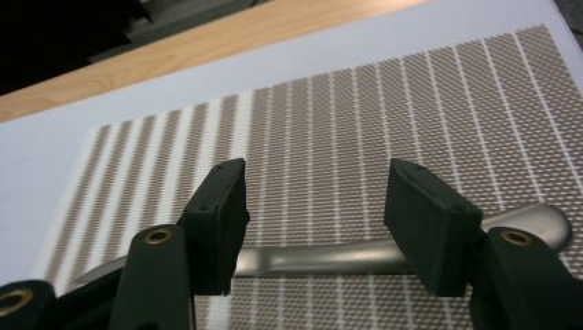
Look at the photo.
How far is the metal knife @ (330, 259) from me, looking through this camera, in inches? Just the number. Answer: 4.9
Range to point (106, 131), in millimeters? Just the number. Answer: 232
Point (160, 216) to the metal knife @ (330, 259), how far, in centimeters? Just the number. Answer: 10.5
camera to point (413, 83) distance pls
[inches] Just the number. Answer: 6.0
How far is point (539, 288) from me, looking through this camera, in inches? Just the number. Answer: 2.1
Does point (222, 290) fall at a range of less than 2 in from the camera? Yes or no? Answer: no
